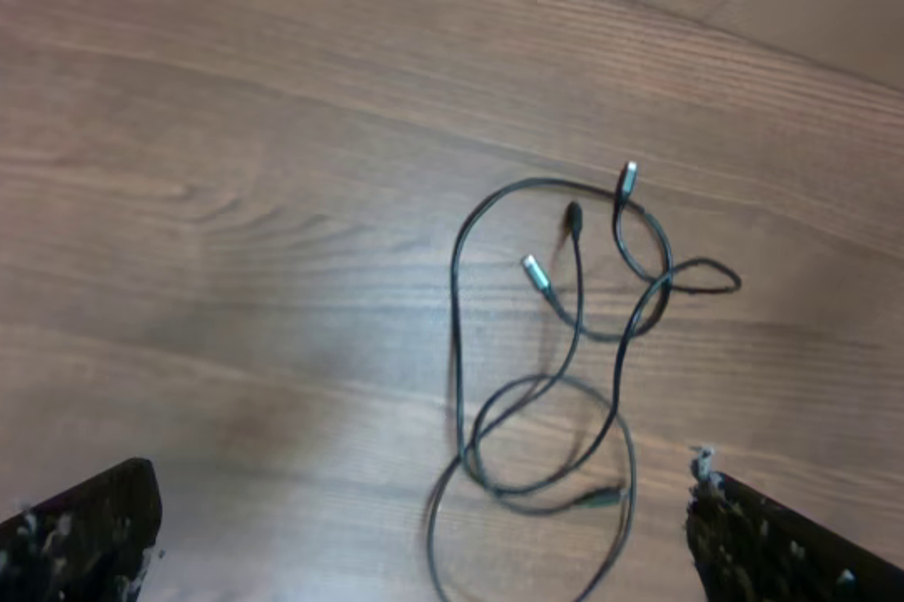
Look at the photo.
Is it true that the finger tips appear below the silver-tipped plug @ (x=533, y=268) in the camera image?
Yes
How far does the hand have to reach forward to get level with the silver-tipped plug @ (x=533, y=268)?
34.6 centimeters
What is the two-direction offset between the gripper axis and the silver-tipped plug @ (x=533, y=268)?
Right: 8.3 centimeters, down: 10.1 centimeters
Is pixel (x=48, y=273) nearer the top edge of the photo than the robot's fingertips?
Yes
